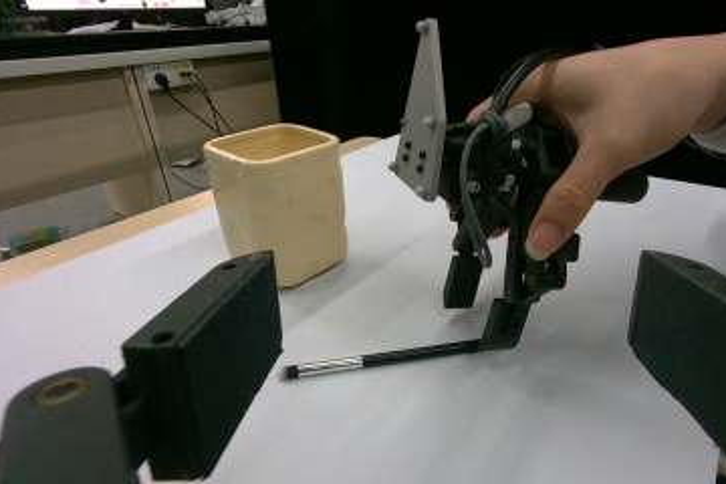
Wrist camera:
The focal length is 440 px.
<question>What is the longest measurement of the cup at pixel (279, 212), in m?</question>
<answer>0.140 m</answer>
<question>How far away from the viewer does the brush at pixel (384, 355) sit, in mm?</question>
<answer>285 mm</answer>
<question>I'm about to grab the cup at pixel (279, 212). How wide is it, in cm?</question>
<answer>9.9 cm</answer>
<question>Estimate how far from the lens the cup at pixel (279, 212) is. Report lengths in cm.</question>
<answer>31.4 cm</answer>
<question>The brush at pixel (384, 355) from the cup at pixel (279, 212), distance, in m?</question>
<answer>0.126 m</answer>
